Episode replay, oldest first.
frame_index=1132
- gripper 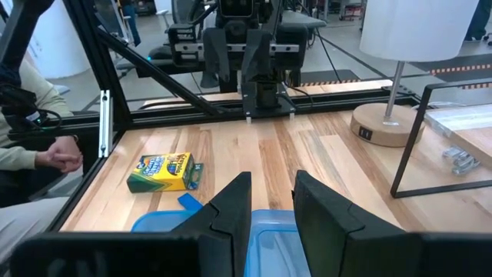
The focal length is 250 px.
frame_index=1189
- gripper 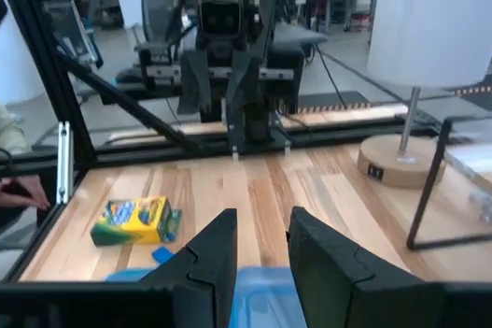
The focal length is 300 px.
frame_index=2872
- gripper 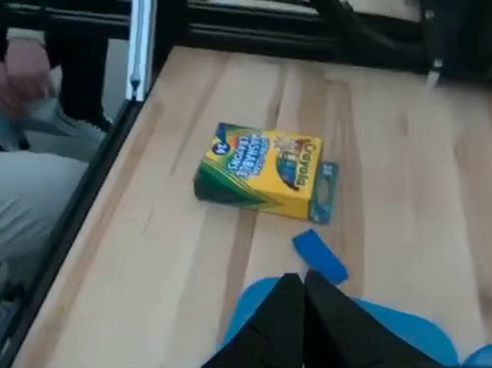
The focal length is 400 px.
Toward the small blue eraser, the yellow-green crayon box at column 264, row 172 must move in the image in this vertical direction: down.
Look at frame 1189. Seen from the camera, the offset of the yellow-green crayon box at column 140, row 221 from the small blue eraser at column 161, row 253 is 3.4 cm left, 4.2 cm up and 1.9 cm forward.
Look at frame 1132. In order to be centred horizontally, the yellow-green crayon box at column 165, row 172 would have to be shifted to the right.
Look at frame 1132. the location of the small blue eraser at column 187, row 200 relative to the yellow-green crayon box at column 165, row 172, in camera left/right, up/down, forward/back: 4.4 cm right, 4.2 cm down and 2.2 cm back
